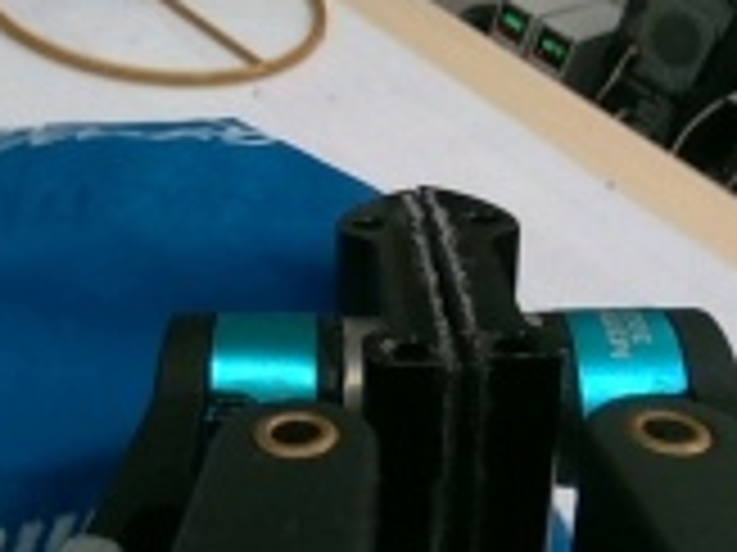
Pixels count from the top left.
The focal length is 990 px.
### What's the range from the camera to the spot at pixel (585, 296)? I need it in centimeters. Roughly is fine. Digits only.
35

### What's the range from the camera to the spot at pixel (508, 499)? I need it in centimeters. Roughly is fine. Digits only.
9

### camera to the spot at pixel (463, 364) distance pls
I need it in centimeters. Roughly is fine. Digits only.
9

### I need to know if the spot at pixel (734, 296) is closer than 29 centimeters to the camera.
No

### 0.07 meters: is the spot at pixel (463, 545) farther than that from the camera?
Yes

